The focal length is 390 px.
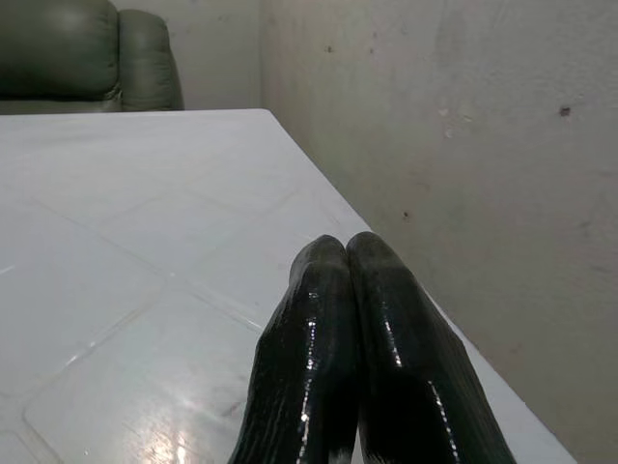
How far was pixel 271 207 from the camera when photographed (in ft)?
1.223

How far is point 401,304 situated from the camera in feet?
0.216

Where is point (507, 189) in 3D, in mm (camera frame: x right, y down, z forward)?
(215, -40, 425)

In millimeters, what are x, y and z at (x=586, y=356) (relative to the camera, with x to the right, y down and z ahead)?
(248, 117, 351)

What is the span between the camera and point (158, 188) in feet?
1.298

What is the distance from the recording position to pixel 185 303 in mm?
243

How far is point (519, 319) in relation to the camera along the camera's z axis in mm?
421

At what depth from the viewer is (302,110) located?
102.6 centimetres

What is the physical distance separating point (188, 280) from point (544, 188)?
33.9cm

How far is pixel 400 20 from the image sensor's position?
604mm

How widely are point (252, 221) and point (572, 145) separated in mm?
294

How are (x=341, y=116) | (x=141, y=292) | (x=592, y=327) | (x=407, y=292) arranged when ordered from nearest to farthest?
(x=407, y=292), (x=141, y=292), (x=592, y=327), (x=341, y=116)

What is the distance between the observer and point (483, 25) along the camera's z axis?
1.460 feet

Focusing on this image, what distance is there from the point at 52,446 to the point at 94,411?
0.018 metres

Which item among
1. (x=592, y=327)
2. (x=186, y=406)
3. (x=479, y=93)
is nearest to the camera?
(x=186, y=406)

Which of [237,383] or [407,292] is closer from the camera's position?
[407,292]

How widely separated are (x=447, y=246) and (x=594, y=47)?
0.273m

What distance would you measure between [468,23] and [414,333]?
1.673 feet

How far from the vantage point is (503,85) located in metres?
0.421

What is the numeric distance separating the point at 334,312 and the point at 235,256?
9.22 inches

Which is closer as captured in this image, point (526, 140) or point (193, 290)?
point (193, 290)

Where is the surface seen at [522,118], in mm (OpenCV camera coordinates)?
(218, -110, 401)
